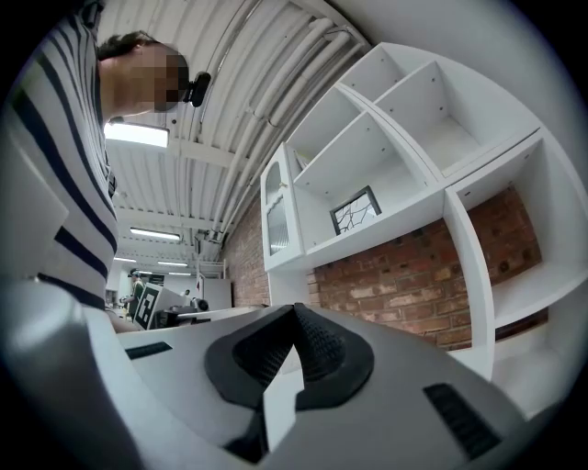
Operator: How far does the surface at x=419, y=233 lie from the point of view of this shot? No need to be exact. Write numbers in words.
Robot: forty-one centimetres
Operator: How far does the surface at x=205, y=234 lie from the point of view of this shot? No need to be exact. Write numbers in words.
Robot: three hundred thirty centimetres
Operator: How far does the surface at x=197, y=132 lie from the point of view of this shot? No need to be exact. Write numbers in words.
Robot: one hundred twenty-three centimetres
